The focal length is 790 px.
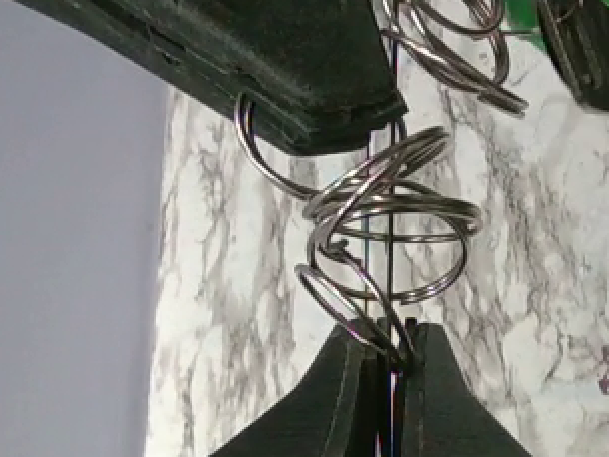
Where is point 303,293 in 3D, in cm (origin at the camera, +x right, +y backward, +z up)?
(0.1, -60.4, -5.0)

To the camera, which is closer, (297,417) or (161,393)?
(297,417)

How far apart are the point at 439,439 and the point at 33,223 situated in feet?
2.38

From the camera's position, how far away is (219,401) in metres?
0.67

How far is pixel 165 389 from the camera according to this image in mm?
747

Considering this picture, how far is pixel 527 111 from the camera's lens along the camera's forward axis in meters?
0.46

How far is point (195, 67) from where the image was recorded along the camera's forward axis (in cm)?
11.4

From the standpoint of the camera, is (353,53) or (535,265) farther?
(535,265)

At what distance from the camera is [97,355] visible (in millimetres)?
770

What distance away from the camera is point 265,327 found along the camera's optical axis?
0.64 metres

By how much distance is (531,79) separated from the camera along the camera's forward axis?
0.46 m

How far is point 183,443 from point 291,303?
0.597 ft

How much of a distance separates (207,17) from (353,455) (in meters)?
0.06

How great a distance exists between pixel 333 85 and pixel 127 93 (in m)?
0.79

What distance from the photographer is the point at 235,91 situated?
0.11 m

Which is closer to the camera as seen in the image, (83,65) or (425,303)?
(425,303)

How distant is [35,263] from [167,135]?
0.19 m

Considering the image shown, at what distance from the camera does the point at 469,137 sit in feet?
1.62

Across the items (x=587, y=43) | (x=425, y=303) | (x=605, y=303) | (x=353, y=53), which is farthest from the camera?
(x=425, y=303)

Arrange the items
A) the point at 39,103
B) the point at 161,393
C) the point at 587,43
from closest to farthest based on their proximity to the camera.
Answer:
1. the point at 587,43
2. the point at 161,393
3. the point at 39,103

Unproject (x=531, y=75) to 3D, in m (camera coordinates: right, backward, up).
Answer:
(0.138, -0.464, 0.093)

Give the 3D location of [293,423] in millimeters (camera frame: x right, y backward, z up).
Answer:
(-1, -94, -23)
